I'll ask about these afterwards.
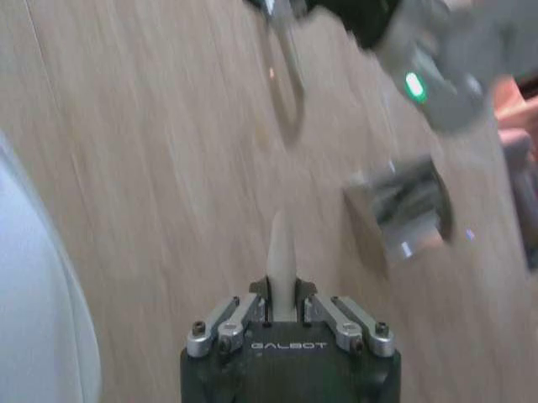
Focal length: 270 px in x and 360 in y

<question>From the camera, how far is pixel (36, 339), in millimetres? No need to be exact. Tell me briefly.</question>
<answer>Maybe 178 mm.</answer>
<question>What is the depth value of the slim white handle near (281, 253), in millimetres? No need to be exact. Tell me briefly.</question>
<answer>Its depth is about 190 mm.</answer>
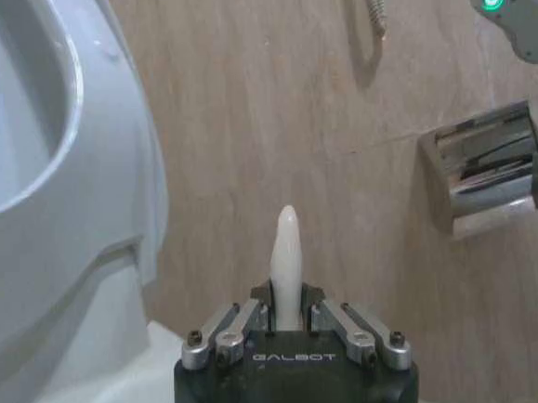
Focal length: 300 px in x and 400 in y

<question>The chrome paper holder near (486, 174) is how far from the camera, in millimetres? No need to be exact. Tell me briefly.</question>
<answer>437 mm.</answer>
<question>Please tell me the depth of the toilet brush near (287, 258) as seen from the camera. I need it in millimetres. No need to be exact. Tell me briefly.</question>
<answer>Its depth is about 184 mm.</answer>
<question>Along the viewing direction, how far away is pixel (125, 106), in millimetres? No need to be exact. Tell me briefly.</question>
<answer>The depth is 293 mm.</answer>
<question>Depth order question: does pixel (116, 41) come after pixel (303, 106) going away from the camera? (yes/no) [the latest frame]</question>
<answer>no</answer>
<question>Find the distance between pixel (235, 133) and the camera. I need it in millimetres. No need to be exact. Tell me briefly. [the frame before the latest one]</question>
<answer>It's roughly 512 mm from the lens.</answer>
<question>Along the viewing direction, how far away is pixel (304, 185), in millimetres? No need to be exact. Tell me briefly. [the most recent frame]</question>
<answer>That's 577 mm.</answer>
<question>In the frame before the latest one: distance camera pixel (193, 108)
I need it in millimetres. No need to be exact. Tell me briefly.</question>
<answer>Around 502 mm.</answer>
